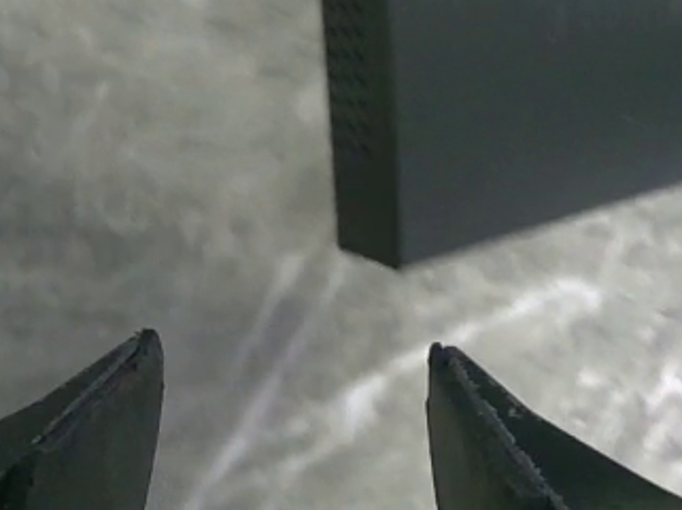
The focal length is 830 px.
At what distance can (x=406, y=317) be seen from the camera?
217mm

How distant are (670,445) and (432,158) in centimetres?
18.6

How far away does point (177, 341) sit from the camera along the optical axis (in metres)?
0.181

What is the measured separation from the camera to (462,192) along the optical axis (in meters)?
0.182

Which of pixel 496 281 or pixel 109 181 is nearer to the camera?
pixel 109 181

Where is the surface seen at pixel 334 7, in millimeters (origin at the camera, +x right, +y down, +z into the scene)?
(-1, -52, 176)

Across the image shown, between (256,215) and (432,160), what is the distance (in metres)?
0.041

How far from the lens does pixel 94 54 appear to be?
15.7 cm

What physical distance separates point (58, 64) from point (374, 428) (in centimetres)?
12.1

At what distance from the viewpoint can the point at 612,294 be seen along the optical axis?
0.863 feet

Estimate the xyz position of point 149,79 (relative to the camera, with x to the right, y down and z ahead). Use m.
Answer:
(-0.038, -0.035, 0.164)

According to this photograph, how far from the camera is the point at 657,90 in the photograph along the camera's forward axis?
21.1 centimetres

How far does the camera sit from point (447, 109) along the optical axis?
175 millimetres

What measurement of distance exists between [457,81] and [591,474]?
0.346 ft

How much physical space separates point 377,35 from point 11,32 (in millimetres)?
69

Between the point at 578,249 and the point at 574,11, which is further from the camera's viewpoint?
the point at 578,249

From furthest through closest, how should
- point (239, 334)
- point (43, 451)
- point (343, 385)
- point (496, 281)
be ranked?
point (496, 281), point (343, 385), point (239, 334), point (43, 451)

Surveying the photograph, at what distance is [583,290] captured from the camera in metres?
0.254

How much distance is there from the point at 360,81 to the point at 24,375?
90 mm

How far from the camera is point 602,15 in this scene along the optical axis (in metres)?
0.195

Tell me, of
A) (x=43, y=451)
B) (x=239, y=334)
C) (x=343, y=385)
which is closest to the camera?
(x=43, y=451)

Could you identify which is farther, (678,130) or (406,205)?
(678,130)

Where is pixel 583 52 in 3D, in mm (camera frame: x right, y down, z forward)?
(56, -47, 194)
